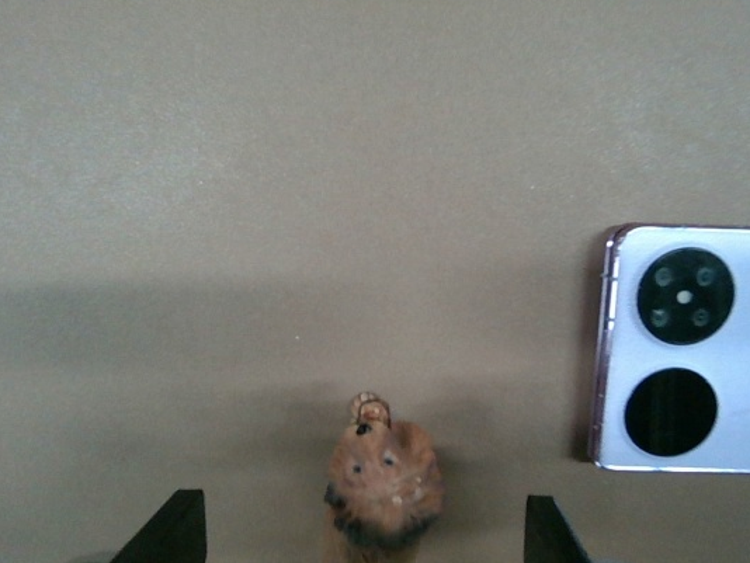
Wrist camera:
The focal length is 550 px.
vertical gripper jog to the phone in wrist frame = 6.3 cm up
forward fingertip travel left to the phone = 1.9 cm
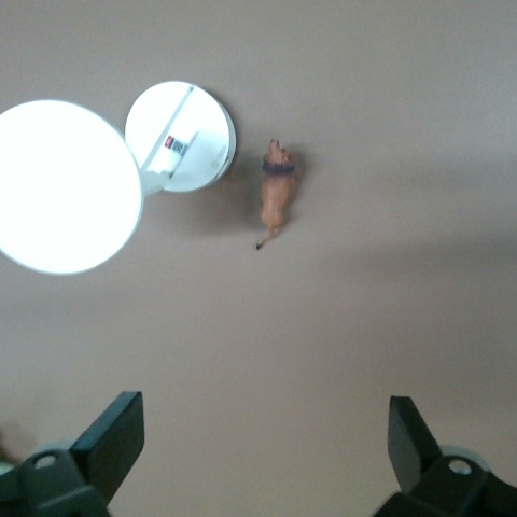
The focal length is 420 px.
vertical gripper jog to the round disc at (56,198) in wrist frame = 9.6 cm up
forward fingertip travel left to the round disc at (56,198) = 13.2 cm
